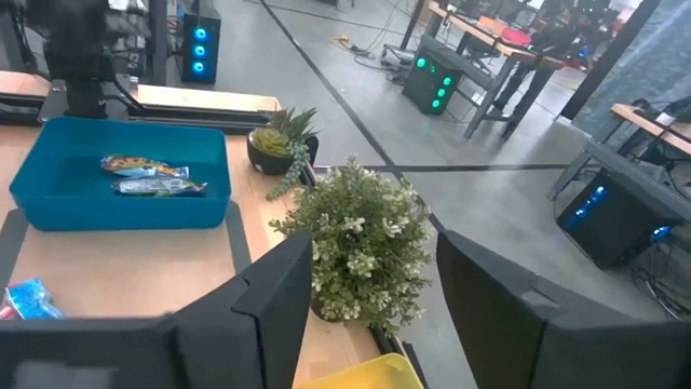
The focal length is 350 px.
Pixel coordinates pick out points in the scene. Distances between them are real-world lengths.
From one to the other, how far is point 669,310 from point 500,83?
2.246 m

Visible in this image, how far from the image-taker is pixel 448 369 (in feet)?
4.753

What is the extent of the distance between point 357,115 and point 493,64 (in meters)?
1.720

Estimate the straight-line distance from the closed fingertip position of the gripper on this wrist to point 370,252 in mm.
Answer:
253

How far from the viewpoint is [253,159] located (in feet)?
2.191

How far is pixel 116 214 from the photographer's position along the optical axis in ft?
1.523

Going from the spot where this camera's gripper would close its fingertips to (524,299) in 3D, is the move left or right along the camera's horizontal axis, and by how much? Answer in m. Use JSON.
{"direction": "right", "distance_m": 0.023}

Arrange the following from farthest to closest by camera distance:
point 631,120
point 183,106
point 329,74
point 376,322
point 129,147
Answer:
point 329,74 > point 631,120 > point 183,106 > point 129,147 > point 376,322

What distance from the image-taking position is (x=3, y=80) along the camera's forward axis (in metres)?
0.642

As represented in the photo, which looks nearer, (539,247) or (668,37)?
(539,247)

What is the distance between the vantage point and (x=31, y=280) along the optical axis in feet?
1.228

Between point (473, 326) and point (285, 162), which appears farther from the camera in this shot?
point (285, 162)

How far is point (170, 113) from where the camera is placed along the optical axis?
0.719m

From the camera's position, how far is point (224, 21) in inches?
161.71

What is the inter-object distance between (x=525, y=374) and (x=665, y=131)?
320.4cm

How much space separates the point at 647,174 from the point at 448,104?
1984 millimetres

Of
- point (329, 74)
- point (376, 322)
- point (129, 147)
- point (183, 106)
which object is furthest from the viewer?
point (329, 74)

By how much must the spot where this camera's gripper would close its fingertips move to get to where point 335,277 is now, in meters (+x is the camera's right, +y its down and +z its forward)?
(-0.021, 0.069, 0.251)

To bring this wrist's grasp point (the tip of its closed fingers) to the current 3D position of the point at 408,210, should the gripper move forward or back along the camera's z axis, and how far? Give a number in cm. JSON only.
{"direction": "forward", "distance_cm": 26.4}

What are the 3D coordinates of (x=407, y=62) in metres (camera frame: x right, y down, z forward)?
(0.817, -1.701, 4.536)

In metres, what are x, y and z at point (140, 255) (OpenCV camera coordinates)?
(-0.277, 0.086, 0.469)

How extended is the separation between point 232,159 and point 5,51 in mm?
1658

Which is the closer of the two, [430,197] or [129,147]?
[129,147]

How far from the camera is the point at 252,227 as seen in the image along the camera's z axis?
1.867 feet

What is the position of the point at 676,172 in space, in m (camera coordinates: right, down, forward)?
(2.568, -0.153, 2.665)

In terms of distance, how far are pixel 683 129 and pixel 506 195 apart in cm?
123.2

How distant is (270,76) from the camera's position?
3.240m
